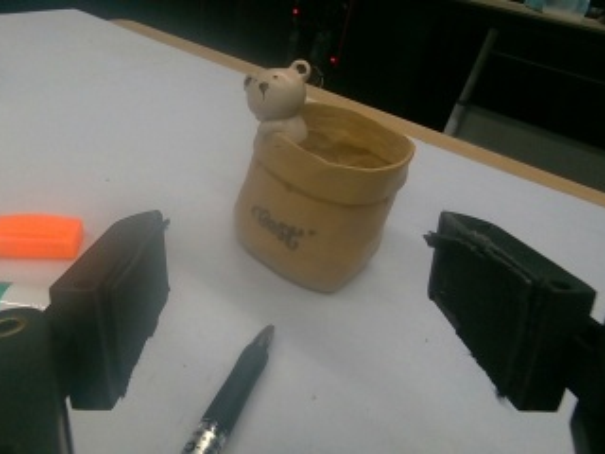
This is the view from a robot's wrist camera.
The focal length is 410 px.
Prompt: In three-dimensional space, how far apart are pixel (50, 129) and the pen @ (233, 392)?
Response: 27.1 centimetres

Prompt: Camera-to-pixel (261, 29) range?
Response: 152.4 centimetres

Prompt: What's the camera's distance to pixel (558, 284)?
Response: 7.1 centimetres

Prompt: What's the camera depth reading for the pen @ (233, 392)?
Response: 16.2 centimetres

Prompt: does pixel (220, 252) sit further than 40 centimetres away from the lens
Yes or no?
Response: no

